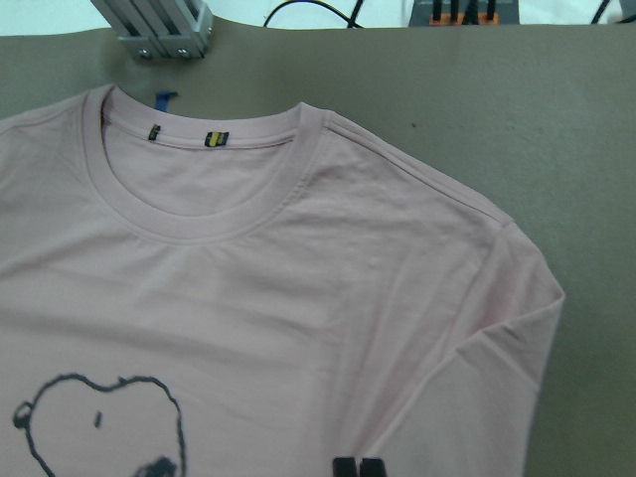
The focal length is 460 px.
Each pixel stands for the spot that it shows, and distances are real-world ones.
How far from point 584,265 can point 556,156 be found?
0.223ft

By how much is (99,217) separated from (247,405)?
0.170 meters

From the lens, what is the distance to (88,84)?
366 millimetres

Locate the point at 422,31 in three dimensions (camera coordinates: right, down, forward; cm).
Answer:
(7.2, -14.4, 32.2)

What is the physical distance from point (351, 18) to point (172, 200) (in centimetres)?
20.2

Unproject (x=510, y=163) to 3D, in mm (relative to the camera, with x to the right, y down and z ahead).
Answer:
(116, -45, 278)

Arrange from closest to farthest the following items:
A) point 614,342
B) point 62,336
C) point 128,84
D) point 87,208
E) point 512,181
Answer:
point 614,342 → point 512,181 → point 62,336 → point 87,208 → point 128,84

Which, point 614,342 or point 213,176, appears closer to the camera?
point 614,342

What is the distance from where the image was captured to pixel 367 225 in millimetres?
282

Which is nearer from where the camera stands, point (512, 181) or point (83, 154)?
point (512, 181)

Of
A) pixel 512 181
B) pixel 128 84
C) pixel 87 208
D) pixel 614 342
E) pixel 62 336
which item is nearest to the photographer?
pixel 614 342

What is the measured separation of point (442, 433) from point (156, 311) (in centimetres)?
18.3

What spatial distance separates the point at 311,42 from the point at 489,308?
22.3cm

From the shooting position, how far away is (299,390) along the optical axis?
10.15 inches

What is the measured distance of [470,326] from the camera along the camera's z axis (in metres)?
0.251

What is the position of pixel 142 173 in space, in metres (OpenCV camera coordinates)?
(-0.126, -0.045, 0.327)

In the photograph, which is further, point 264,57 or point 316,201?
point 264,57

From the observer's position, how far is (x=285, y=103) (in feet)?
1.062

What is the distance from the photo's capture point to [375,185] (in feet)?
0.952

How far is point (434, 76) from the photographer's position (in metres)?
0.308

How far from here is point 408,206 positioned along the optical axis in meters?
0.281

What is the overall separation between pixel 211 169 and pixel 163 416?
161 millimetres

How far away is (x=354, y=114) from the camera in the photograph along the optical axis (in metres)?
0.311
